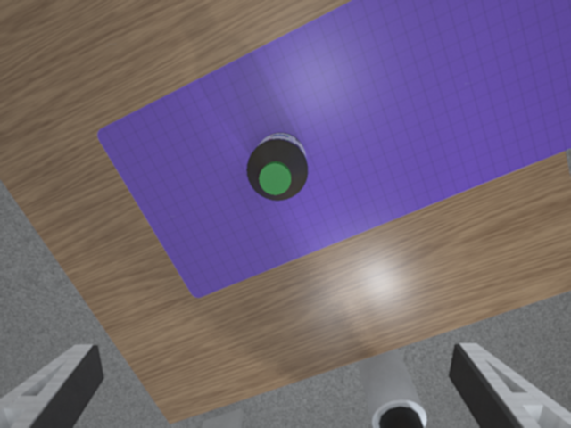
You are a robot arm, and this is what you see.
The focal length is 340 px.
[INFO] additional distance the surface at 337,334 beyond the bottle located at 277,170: 22.2cm
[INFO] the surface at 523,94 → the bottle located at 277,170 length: 34.3cm
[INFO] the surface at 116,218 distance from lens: 49.6cm
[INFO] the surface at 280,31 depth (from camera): 41.7cm
